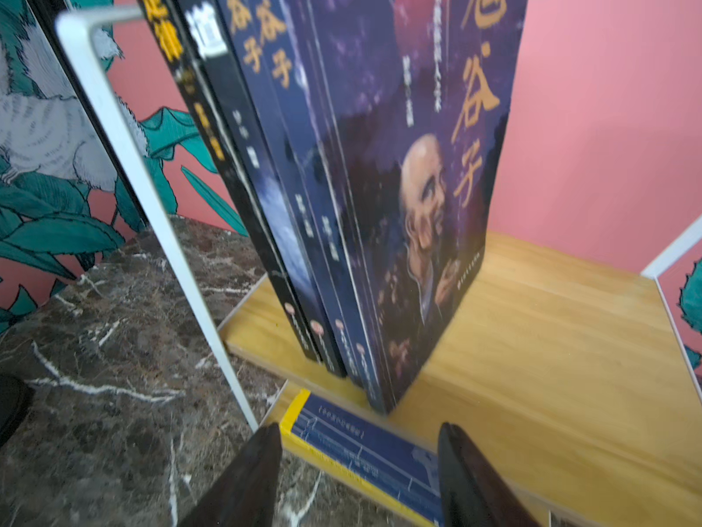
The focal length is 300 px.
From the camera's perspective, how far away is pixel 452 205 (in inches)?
6.43

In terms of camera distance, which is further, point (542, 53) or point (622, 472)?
point (542, 53)

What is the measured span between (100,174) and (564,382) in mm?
733

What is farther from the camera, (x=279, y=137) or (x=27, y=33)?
(x=27, y=33)

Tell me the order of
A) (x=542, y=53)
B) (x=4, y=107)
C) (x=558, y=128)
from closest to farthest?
(x=542, y=53) < (x=558, y=128) < (x=4, y=107)

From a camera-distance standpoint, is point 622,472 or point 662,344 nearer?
point 622,472

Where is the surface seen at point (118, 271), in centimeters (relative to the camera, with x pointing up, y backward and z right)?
(-1.3, -51.0, -39.6)

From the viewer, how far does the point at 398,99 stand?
108 mm

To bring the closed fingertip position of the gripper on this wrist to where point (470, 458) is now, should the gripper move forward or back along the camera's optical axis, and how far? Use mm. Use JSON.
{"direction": "back", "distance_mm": 21}

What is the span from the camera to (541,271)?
0.24 metres

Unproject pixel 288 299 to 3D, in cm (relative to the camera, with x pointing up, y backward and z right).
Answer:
(-1.7, -15.0, -3.2)

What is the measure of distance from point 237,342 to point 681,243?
0.34 meters

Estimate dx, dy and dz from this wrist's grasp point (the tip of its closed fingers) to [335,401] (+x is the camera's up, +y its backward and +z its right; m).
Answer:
(-0.023, -0.079, -0.010)

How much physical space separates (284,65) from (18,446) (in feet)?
1.60

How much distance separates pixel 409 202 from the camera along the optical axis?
129 mm

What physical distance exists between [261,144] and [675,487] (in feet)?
0.80

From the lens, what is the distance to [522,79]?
12.29 inches

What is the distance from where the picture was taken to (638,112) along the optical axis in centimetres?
29.4

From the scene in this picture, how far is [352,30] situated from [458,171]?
0.299 ft

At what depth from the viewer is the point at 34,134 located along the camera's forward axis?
1.491 feet

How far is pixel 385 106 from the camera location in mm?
104

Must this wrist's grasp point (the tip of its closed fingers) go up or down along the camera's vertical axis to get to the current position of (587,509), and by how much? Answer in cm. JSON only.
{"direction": "down", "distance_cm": 5.6}

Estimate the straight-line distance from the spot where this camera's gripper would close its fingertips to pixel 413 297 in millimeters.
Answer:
77

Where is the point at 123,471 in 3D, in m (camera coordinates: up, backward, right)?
(-0.208, -0.313, -0.243)

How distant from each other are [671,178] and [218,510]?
469mm

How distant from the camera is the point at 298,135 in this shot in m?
0.09

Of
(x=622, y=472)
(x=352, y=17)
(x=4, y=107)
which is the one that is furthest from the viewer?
(x=4, y=107)
